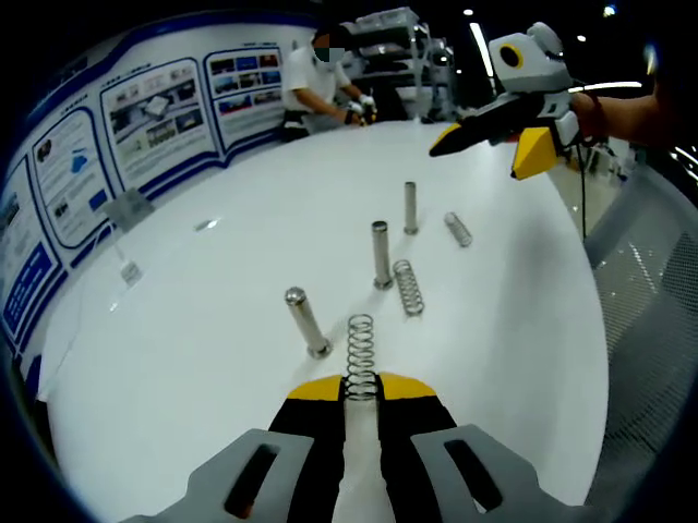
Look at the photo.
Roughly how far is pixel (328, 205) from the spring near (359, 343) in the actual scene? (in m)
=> Approximately 0.242 metres
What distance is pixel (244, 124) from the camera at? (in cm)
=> Approximately 183.8 centimetres
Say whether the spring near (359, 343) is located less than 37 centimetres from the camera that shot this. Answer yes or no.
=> Yes
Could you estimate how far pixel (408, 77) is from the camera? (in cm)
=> Approximately 179.5 centimetres
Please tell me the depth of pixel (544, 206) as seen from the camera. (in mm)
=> Approximately 277 millimetres
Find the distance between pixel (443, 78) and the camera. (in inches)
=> Approximately 92.1 inches
